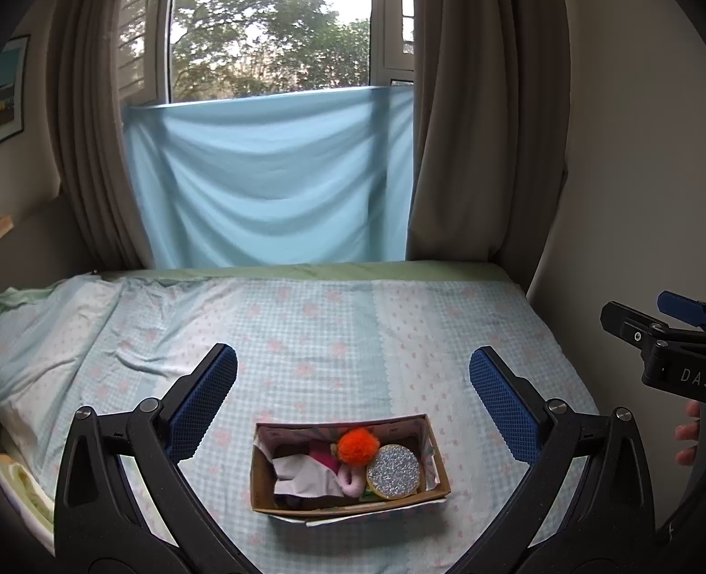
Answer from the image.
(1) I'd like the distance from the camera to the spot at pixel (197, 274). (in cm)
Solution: roughly 93.2 centimetres
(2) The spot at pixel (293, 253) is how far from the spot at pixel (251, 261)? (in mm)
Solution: roughly 208 millimetres
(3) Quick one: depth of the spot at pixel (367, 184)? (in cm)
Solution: roughly 104.5 centimetres
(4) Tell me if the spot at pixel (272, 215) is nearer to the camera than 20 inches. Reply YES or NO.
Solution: NO
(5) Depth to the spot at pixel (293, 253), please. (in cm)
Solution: roughly 121.5 centimetres
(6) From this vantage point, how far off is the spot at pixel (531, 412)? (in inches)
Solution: roughly 2.7 inches
